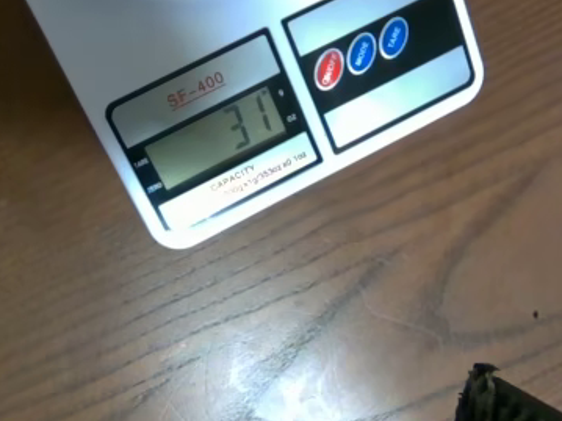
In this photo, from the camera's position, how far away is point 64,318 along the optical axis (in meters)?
0.20

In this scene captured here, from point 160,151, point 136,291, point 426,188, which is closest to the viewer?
point 160,151

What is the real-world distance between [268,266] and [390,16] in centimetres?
11.1

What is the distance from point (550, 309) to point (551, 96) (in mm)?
100

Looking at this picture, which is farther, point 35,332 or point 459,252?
point 459,252

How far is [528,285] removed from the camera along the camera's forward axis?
0.826 ft

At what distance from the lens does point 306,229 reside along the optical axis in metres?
0.22

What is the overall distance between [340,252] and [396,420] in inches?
3.36

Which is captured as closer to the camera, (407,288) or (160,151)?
(160,151)

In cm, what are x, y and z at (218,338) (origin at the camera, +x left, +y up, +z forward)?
(2.7, -5.5, 21.7)

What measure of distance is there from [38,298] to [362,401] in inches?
5.93

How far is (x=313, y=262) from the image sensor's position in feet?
0.74

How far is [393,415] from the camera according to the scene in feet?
0.79

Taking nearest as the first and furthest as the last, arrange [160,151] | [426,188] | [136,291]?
[160,151] → [136,291] → [426,188]

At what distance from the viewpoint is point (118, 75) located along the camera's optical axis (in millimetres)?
176

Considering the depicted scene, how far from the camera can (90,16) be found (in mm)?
171

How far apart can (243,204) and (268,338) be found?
0.06 metres

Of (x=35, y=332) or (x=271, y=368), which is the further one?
(x=271, y=368)

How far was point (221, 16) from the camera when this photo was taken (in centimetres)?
18.3

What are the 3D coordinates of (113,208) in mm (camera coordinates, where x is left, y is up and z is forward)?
(68, 1, 201)

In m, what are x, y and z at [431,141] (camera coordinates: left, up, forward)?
(-0.065, 0.030, 0.233)

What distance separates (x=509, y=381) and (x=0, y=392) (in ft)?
0.76

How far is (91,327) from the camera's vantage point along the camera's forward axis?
20.3 cm
